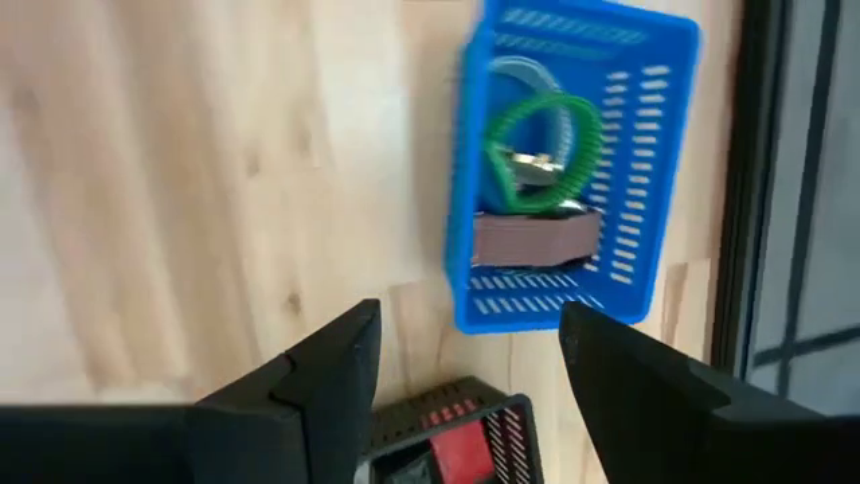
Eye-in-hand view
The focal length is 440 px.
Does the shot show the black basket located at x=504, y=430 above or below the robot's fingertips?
Below

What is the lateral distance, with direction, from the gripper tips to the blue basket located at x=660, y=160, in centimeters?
Right 10.5cm

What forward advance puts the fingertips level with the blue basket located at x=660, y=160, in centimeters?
12.5cm

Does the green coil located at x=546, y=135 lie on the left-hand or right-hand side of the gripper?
Right

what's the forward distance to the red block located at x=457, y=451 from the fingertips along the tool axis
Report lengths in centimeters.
10.9cm

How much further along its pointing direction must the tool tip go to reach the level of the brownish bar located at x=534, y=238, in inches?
3.8in

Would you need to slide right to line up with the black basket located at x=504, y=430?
Yes

